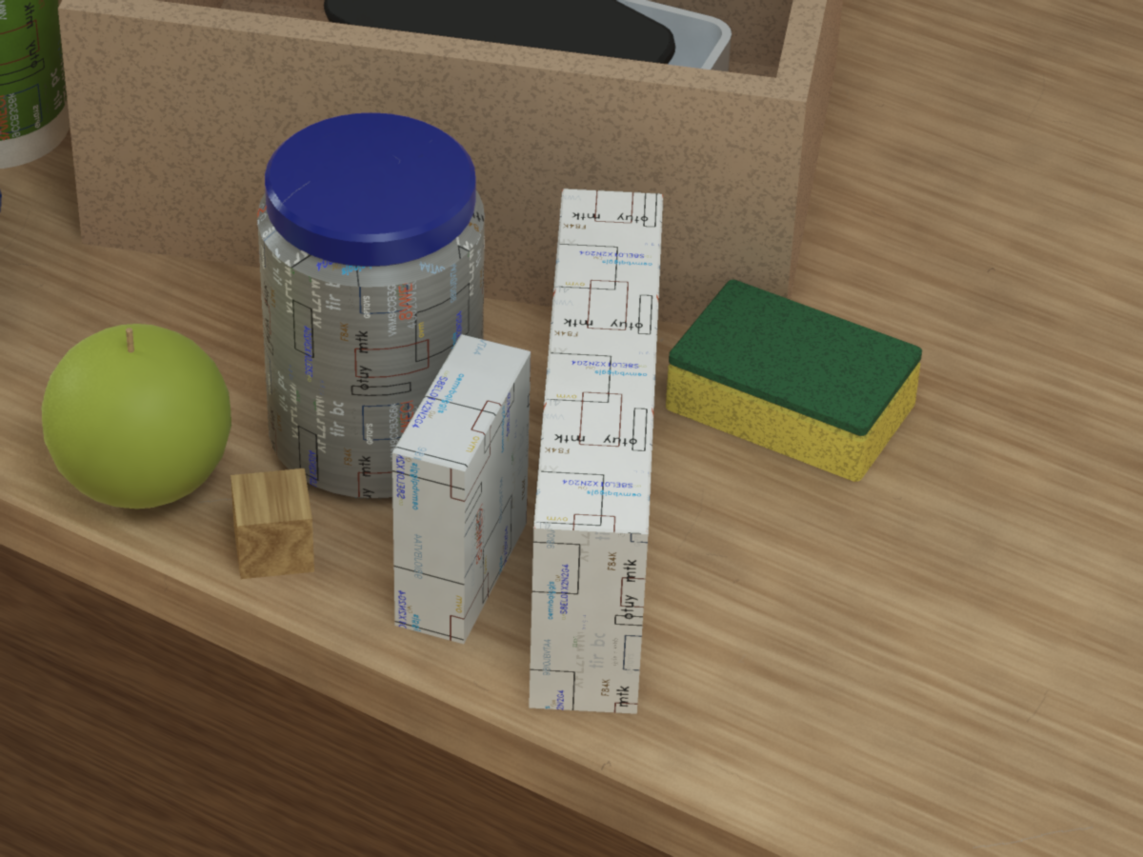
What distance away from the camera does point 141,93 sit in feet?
4.065

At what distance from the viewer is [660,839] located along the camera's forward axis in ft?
3.582

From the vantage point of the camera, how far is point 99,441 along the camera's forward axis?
113.6 cm

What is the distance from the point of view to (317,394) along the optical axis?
45.23 inches

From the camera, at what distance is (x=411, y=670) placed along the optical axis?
1.119 meters

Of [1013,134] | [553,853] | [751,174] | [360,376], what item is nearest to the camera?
[360,376]

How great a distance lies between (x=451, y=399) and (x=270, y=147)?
0.650 feet

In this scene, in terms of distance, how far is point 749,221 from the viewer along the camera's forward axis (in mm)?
1228

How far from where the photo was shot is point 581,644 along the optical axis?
1083 mm

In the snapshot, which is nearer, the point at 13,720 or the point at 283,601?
the point at 283,601

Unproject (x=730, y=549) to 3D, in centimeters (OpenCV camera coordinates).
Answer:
(6.1, 4.7, 117.1)

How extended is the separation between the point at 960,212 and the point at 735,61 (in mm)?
141

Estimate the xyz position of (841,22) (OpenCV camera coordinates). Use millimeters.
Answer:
(127, -191, 1437)

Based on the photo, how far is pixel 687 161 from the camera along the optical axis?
1214 mm

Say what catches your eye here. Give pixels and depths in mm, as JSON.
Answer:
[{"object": "box", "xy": [596, 454], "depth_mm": 1073}]

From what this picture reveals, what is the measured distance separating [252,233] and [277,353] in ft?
0.450

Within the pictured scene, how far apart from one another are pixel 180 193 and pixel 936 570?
35.4cm

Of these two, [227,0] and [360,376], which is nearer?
[360,376]
